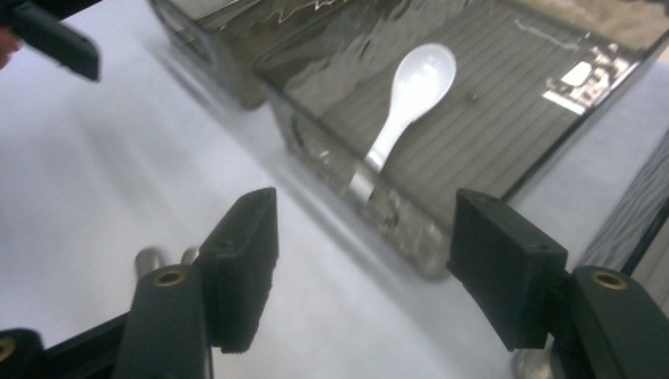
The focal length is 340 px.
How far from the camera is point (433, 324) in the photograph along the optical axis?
0.19 metres

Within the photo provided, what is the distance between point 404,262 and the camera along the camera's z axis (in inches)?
8.21

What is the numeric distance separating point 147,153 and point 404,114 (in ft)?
0.67

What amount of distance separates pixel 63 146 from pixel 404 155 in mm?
284

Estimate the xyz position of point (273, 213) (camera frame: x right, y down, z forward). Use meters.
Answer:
(-0.017, 0.007, 0.094)

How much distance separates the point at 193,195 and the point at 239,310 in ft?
0.66

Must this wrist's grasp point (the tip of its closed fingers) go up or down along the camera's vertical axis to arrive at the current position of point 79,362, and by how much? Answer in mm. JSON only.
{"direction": "down", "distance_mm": 24}

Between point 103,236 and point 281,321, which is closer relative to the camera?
point 281,321

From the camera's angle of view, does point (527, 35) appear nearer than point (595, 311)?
No

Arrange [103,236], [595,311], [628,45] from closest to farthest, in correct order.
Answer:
[595,311] < [103,236] < [628,45]

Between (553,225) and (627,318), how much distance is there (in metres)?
0.18

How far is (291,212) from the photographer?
9.23 inches

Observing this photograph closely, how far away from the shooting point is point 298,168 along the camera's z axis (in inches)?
9.90

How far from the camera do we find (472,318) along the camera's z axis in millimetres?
189

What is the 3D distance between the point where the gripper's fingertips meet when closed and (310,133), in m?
0.09

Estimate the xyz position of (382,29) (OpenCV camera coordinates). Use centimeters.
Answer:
(3.6, -12.0, 25.7)

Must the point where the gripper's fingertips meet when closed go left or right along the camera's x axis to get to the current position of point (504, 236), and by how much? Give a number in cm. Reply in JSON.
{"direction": "right", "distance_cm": 2.9}

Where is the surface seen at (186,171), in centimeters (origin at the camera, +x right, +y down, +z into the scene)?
(-11.3, -1.4, 26.2)

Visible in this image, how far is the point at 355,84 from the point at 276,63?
8.8 centimetres

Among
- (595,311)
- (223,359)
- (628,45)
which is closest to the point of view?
(595,311)

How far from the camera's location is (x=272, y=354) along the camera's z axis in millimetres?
191

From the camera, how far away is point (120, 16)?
0.38 metres

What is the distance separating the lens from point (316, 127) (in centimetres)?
17.4

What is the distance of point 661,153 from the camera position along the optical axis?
0.724 ft

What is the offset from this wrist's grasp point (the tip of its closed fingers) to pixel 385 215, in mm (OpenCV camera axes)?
(19, 7, 71)

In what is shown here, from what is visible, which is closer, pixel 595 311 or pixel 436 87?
pixel 595 311
